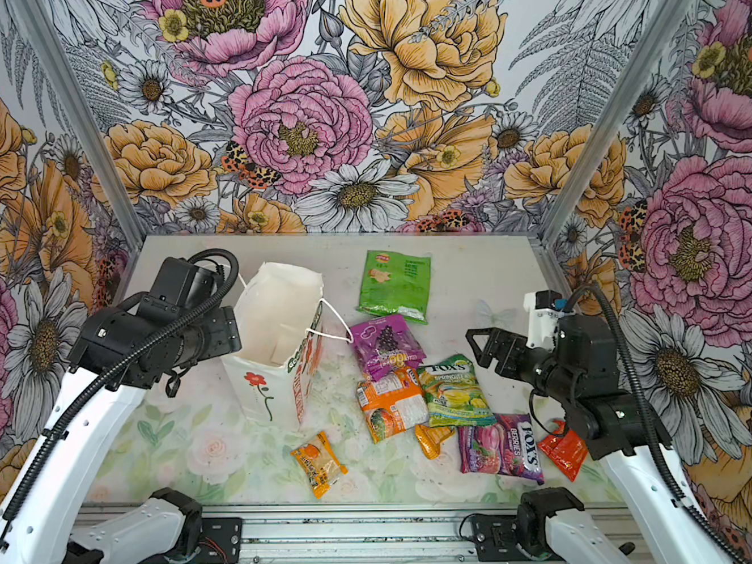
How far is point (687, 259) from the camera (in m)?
0.81
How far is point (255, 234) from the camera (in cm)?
125.8
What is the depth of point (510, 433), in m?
0.84
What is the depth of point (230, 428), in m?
0.89
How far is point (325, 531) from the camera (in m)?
0.77
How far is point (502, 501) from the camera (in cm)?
80.7
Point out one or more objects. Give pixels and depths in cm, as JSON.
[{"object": "small orange yellow snack packet", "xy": [317, 459], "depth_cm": 82.6}, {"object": "purple Fox's berries candy bag", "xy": [509, 445], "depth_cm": 83.0}]
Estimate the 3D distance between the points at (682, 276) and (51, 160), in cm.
126.1
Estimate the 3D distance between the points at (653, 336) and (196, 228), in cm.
114.2
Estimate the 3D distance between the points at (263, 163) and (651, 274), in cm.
89.5
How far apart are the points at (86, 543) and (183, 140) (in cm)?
83.5
